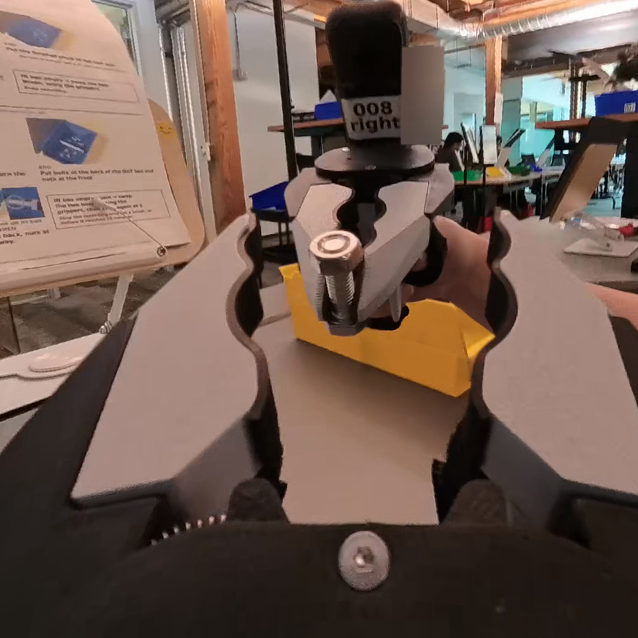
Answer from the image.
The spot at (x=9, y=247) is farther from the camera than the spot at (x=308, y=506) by 5.7 in.
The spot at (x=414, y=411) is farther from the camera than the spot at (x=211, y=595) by 15.2 in.
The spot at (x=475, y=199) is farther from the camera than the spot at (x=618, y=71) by 108.8 in.
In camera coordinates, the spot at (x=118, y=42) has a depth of 23.4 in.
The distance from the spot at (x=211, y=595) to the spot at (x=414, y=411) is 16.0 in.
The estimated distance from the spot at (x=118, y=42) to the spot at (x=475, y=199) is 173.6 in.
